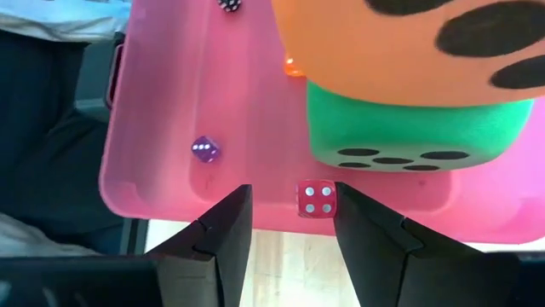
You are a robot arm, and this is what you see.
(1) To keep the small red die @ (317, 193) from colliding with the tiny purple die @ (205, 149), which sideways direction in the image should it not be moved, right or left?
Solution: left
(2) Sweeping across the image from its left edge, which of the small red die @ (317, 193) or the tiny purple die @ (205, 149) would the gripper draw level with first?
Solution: the tiny purple die
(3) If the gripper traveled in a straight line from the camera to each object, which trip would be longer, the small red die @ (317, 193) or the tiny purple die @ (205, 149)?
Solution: the tiny purple die
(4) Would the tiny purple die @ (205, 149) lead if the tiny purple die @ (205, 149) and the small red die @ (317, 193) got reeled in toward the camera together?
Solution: no
